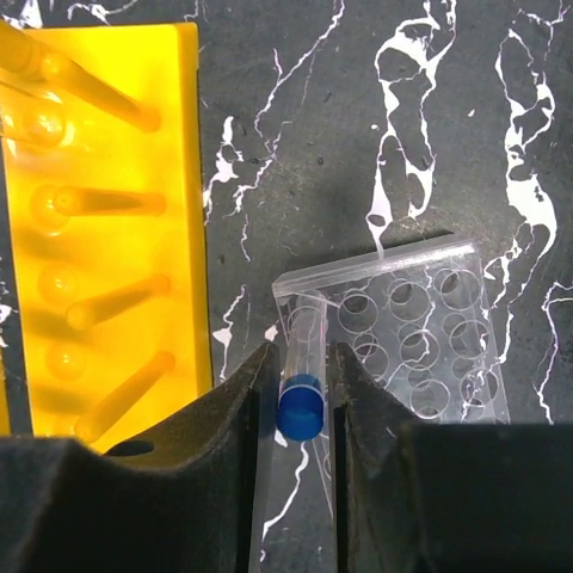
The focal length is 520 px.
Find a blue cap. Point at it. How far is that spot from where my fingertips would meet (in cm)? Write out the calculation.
Where the fingertips would meet: pixel (300, 353), depth ≈ 14.9 cm
Blue cap: pixel (300, 402), depth ≈ 12.8 cm
Ahead = object depth − fingertip depth = 12.8 − 14.9 = -2.1 cm
Right of the fingertips ≈ 0.1 cm
Down from the fingertips ≈ 1.0 cm
Straight-line distance = √(ahead² + right² + down²) = √((-2.1)² + 0.1² + 1.0²) = 2.3 cm
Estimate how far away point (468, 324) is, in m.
0.219
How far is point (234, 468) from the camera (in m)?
0.088
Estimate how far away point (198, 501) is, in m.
0.065
